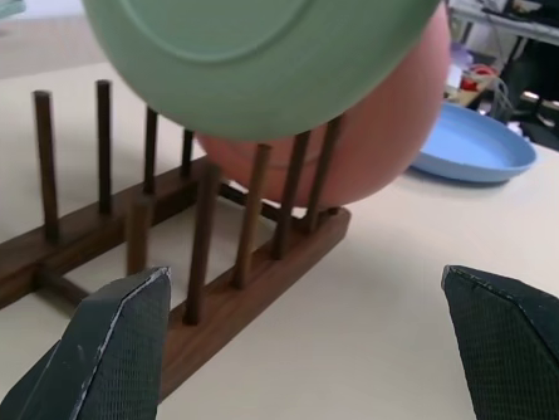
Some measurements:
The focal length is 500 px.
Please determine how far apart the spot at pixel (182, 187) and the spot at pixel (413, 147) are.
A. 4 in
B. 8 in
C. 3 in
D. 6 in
D.
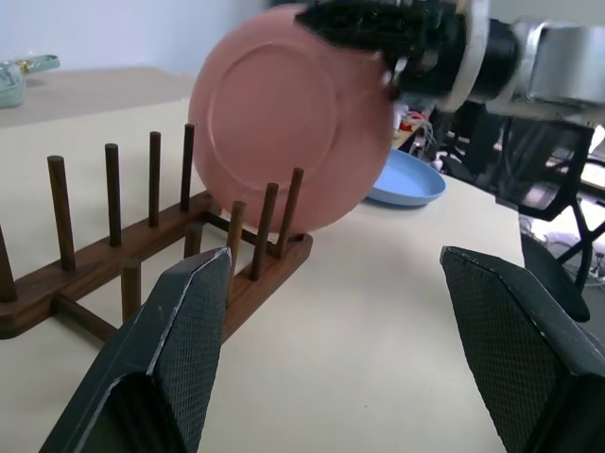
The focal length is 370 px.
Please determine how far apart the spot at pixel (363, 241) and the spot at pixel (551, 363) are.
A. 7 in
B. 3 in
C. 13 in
C.
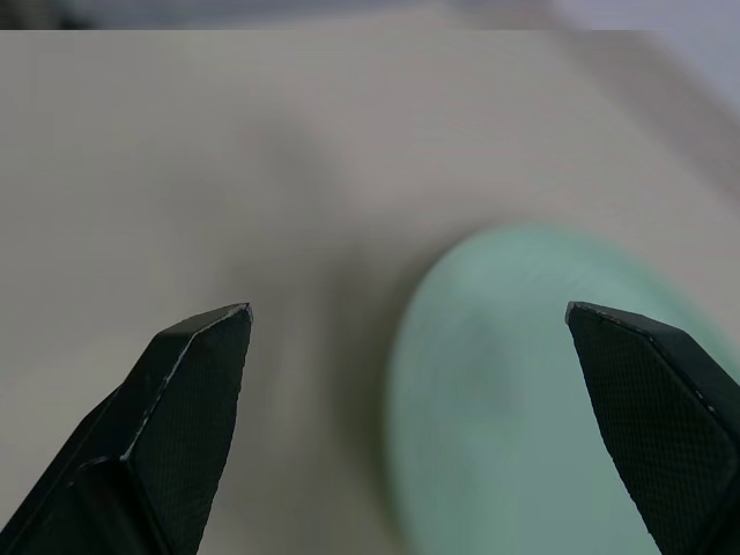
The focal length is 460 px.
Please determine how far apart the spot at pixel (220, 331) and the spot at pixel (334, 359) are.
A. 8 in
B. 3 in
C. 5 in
B.
